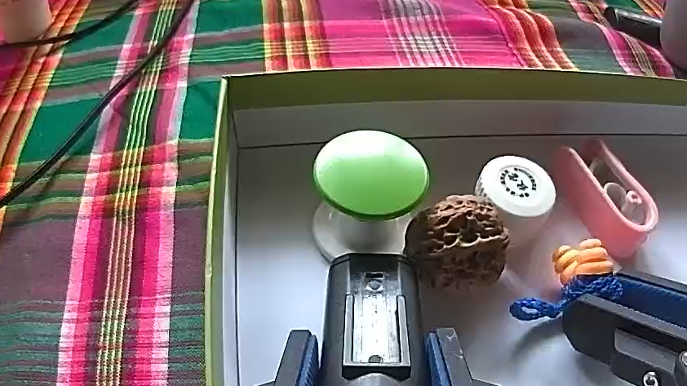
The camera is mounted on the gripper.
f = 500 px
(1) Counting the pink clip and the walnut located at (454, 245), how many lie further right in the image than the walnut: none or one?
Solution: one
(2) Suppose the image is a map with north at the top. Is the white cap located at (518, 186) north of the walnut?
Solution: yes
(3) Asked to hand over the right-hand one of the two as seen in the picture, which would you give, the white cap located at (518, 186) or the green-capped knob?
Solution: the white cap
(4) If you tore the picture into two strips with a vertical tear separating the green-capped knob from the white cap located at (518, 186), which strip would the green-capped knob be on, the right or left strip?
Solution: left
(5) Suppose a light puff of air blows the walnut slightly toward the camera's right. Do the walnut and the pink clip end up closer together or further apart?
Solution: closer together
